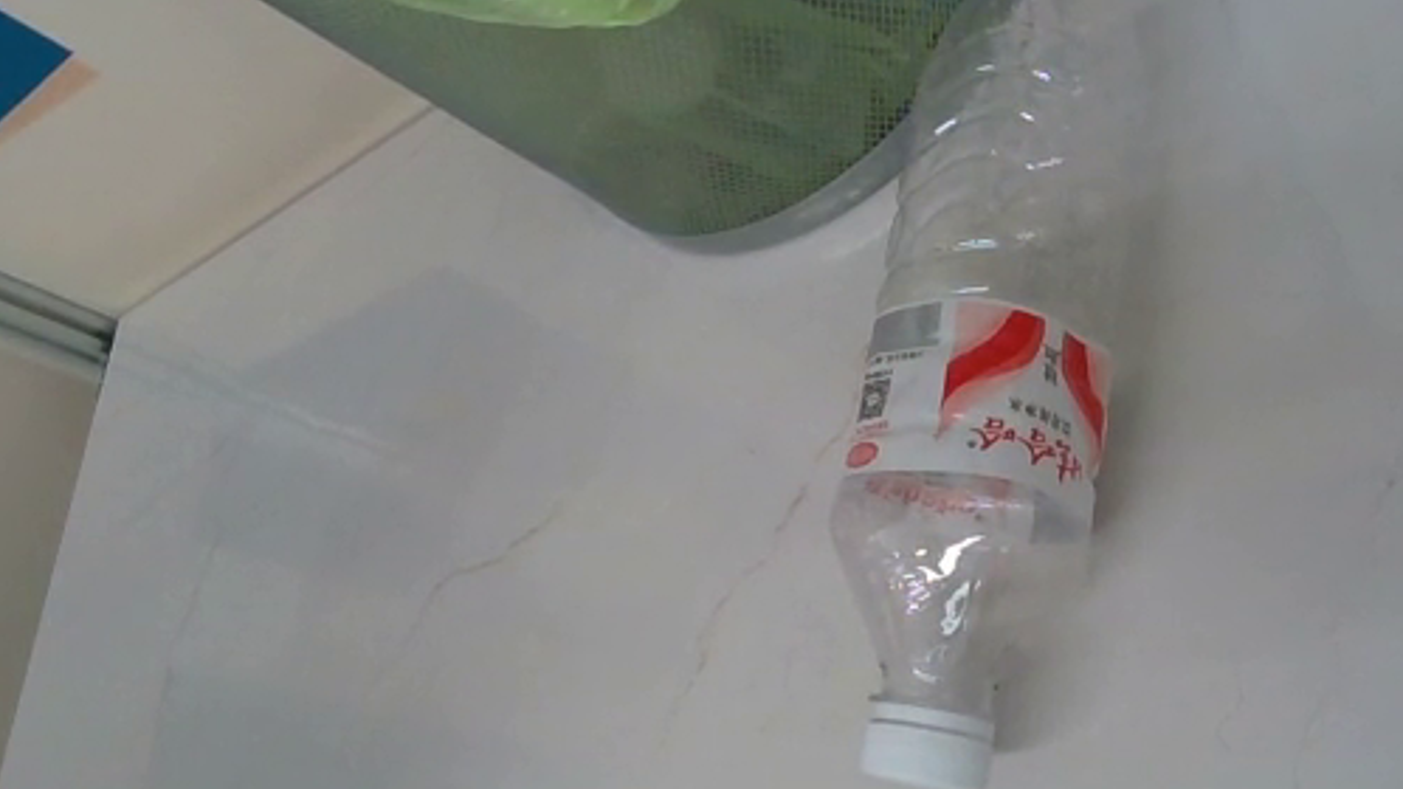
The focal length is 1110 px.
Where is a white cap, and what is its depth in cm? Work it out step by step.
Pixel: (928, 753)
Edges: (867, 733), (990, 763)
Size in the image = √((990 − 867)² + (763 − 733)²) = 127 px
Real size ≈ 3.1 cm
Distance from the camera = focal length × real size ÷ size in the image = 1110 × 3.1 ÷ 127 = 27.1 cm
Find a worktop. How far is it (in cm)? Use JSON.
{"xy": [494, 739], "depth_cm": 41.9}
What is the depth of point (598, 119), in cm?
35.6
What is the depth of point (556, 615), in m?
0.421
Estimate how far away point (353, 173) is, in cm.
65.1
